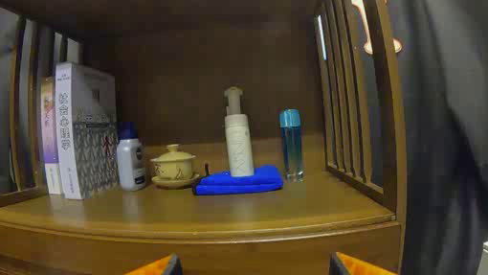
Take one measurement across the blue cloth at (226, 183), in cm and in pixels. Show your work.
True size ≈ 13.9 cm
Edges: (195, 189), (282, 175)
Apparent size = sqrt((282 - 195)^2 + (189 - 175)^2) = 88 px
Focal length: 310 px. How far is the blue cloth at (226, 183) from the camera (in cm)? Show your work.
Depth = focal length * true size / apparent size = 310 * 13.9 / 88 = 49.0 cm
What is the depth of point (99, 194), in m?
0.497
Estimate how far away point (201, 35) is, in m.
0.659
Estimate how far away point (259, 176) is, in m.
0.494
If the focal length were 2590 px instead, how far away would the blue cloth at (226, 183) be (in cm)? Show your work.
Depth = focal length * true size / apparent size = 2590 * 13.9 / 88 = 409.1 cm
